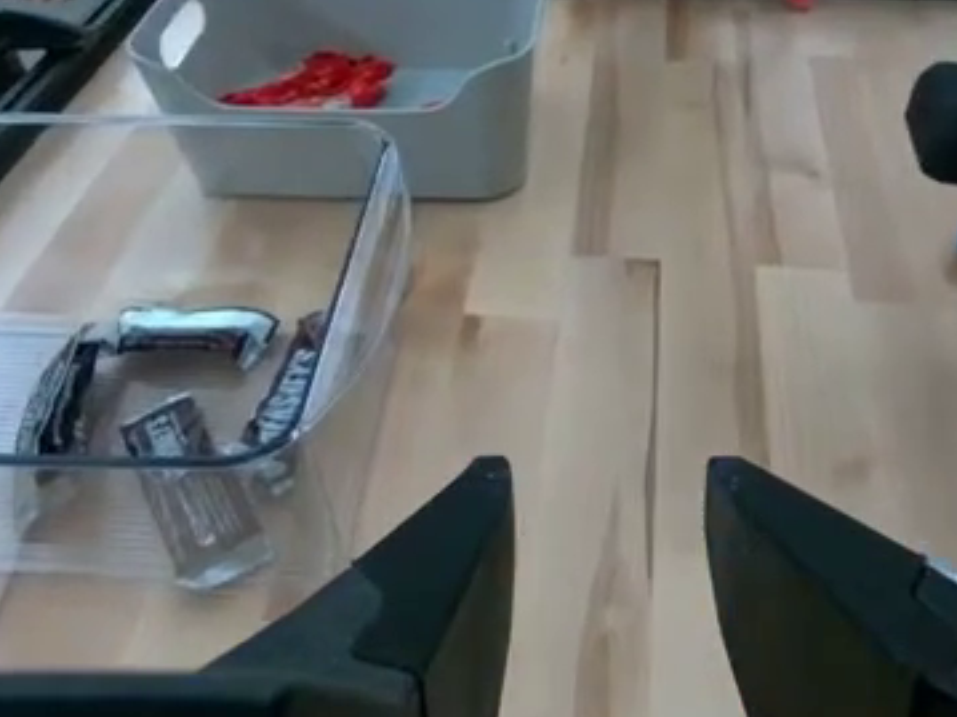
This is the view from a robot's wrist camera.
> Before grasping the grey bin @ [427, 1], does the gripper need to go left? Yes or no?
yes
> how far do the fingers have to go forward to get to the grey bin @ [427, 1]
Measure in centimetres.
Estimated 43.5 cm.
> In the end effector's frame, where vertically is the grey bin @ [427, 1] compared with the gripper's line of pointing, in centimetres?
Move 7.0 cm up.
